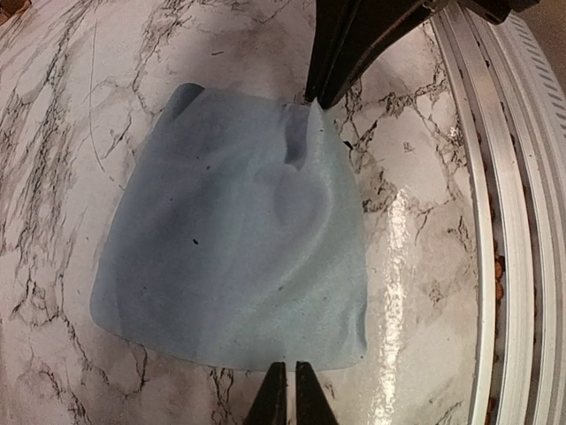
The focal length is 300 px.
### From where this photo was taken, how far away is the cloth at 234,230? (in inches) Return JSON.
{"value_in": 5.2}

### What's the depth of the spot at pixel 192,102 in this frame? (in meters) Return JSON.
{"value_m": 0.156}

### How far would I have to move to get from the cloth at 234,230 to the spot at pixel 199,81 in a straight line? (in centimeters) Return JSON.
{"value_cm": 9.7}

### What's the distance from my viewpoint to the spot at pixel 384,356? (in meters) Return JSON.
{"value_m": 0.114}

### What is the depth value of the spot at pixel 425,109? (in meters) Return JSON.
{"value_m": 0.152}

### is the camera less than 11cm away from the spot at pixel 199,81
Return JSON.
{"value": false}

